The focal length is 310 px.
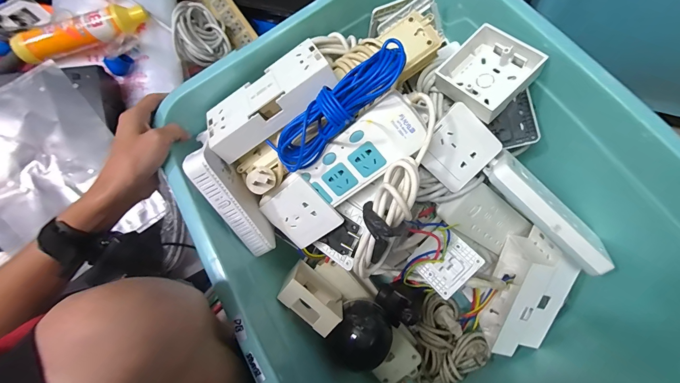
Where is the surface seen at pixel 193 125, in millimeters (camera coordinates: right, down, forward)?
(-199, -89, 419)

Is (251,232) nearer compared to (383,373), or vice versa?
(251,232)

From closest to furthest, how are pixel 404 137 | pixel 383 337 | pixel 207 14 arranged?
pixel 404 137 < pixel 383 337 < pixel 207 14

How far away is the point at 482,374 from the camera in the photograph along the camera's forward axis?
511mm

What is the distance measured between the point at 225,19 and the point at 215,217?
574mm

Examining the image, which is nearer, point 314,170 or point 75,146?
point 314,170

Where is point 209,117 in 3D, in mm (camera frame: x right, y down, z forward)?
(-173, -97, 406)

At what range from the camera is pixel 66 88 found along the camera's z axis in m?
0.517

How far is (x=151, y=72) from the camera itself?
0.612 metres

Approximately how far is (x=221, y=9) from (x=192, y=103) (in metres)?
0.476

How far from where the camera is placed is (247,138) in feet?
1.212

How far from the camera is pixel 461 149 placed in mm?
386

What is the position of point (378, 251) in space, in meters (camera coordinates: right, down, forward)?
(0.047, 0.072, 0.374)

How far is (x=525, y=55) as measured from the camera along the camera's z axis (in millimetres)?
366

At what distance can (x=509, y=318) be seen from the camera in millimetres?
463

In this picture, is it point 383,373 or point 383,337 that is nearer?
point 383,337

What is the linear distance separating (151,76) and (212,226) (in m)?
0.428

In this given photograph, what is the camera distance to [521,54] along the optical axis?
0.368 m

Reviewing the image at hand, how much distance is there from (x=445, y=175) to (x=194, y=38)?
0.563m

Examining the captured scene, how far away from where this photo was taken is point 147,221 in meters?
0.522

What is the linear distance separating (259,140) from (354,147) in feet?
0.383

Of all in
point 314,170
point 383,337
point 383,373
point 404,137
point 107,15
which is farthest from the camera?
point 107,15

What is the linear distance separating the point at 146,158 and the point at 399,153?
0.936 feet
